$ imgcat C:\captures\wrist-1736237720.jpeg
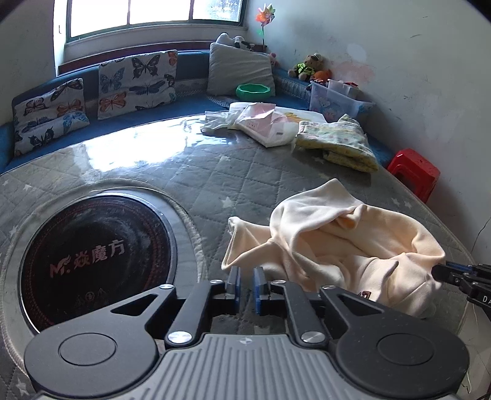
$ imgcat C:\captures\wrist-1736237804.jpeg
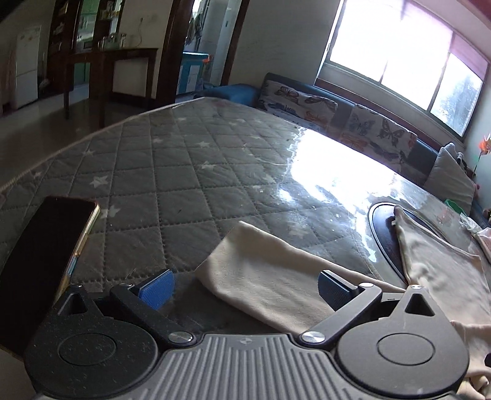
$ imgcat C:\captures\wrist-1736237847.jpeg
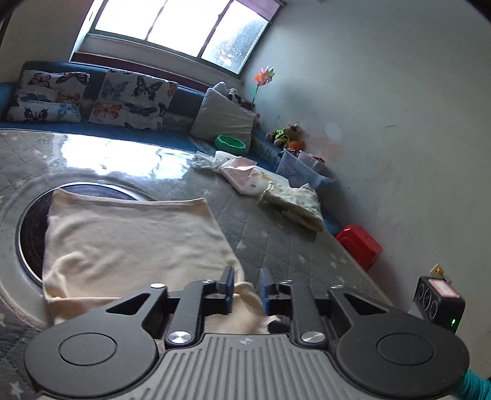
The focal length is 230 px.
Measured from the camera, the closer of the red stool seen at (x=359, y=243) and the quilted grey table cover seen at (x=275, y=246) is the quilted grey table cover.
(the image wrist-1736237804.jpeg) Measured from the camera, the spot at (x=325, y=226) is 11 in away.
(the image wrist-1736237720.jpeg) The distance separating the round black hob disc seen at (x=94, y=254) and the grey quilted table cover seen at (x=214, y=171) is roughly 10 in.
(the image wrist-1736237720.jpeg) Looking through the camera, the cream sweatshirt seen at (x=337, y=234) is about 10 in away.
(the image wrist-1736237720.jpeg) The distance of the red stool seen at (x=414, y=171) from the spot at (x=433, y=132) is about 15 in.
